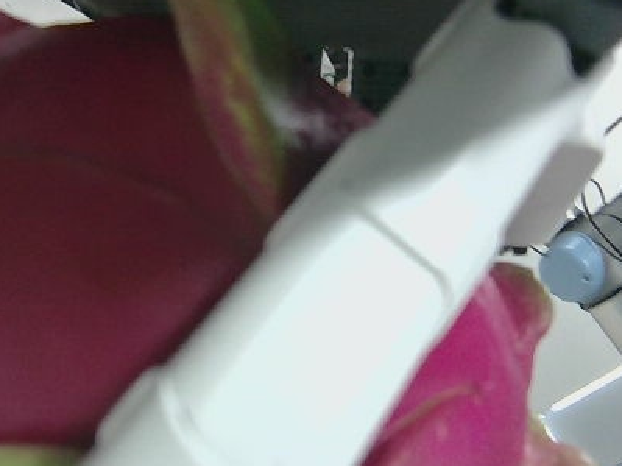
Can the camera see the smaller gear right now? no
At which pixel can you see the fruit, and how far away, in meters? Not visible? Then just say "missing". [28, 292], 0.077 m
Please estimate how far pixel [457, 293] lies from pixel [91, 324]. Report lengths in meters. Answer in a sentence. Pixel [91, 324] lies at a distance from pixel [457, 293] of about 0.038 m.
